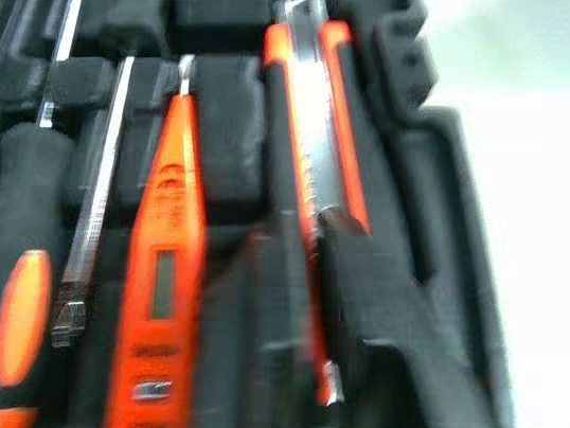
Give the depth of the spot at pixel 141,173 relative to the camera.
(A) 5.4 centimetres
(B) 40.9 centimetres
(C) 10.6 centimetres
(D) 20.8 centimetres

(C)

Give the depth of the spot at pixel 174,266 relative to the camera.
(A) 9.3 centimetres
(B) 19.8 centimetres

(A)

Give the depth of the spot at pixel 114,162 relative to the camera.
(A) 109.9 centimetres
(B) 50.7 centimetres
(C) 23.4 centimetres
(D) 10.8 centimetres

(D)

